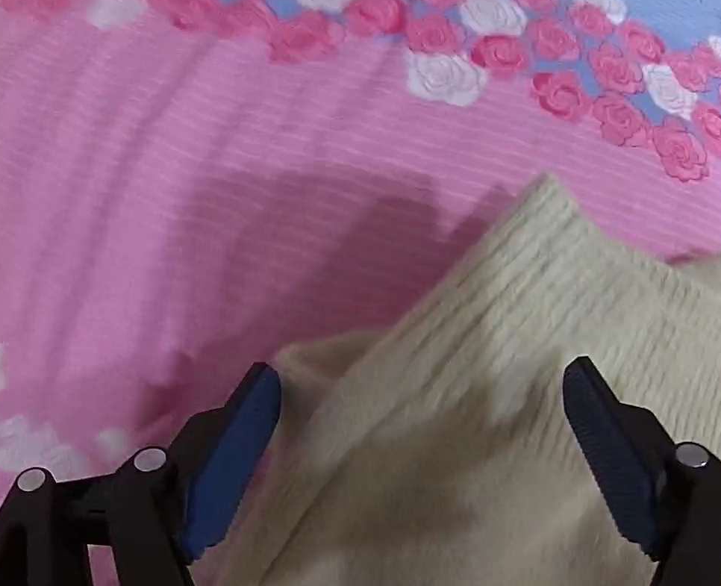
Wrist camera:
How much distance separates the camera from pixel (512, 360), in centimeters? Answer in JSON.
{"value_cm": 13}
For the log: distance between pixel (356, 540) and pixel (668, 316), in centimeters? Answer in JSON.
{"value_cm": 13}
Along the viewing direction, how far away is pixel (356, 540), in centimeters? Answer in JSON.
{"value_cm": 13}
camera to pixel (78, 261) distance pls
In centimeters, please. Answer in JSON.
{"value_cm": 16}
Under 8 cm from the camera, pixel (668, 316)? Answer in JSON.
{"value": false}
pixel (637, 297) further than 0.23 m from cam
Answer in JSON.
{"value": false}
